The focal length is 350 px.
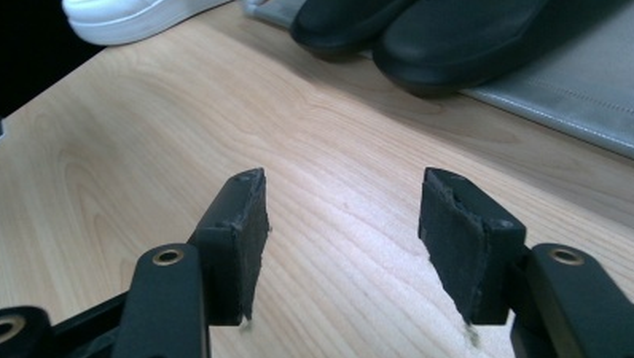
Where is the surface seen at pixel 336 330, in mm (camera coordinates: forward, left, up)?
(175, -10, -76)

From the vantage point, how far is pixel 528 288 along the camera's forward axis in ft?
0.223

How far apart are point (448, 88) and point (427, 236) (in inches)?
5.58

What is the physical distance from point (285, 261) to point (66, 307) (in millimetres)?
156

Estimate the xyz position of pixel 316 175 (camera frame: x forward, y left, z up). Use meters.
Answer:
(0.233, 0.000, 0.002)

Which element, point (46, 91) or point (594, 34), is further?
point (46, 91)

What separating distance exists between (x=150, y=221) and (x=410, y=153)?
190mm

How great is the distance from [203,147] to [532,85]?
241mm

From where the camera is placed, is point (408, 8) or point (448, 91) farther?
point (408, 8)

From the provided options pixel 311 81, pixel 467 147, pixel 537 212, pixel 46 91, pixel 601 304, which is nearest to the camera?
pixel 601 304

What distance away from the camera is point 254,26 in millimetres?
370

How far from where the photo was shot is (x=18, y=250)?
274 mm

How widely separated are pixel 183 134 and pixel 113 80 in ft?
0.536

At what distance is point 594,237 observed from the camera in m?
0.166

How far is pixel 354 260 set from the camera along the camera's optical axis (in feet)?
0.633

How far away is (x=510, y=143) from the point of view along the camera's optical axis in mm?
206

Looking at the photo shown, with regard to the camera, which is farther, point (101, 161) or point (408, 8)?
point (101, 161)

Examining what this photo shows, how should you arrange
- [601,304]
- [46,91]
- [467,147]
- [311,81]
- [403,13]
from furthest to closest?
[46,91] > [311,81] > [403,13] > [467,147] > [601,304]

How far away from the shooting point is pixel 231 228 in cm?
7.1

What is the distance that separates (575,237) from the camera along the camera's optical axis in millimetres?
168

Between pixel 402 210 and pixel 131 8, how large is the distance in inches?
15.68

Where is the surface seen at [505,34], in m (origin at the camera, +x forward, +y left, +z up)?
(0.208, -0.114, 0.088)

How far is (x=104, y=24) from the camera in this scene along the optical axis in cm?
41.1
